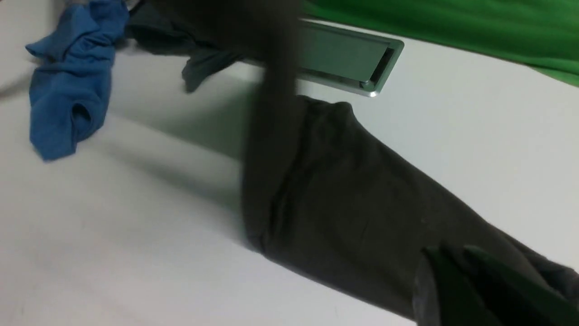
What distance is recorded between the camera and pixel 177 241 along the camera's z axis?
20.43 inches

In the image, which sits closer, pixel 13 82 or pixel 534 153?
pixel 534 153

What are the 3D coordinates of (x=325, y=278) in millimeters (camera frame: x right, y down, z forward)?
(31, 121, 459)

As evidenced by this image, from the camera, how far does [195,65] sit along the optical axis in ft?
2.177

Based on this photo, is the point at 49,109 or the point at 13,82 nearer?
the point at 49,109

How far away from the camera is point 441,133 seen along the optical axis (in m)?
0.536

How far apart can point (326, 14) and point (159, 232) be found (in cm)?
43.3

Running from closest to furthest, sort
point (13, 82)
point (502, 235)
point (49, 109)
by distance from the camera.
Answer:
point (502, 235) → point (49, 109) → point (13, 82)

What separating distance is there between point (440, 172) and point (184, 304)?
344 mm

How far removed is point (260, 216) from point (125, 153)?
252mm

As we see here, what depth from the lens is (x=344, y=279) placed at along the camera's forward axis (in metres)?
0.451

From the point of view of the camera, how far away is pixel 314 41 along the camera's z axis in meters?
0.663

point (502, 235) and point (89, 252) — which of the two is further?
point (89, 252)

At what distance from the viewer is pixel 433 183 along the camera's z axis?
49.3 cm

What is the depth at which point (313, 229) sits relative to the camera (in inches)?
18.83

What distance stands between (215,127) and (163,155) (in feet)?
0.276

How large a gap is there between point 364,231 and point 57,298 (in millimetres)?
384

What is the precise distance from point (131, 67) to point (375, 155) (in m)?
0.463

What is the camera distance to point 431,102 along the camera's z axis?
565 mm

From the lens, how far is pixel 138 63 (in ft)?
2.353

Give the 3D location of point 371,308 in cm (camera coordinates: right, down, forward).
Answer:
(7.8, 14.7, 44.0)

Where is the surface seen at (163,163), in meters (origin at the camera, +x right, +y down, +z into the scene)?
(-0.192, -0.010, 0.588)

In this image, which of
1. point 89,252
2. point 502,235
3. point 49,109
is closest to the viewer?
point 502,235
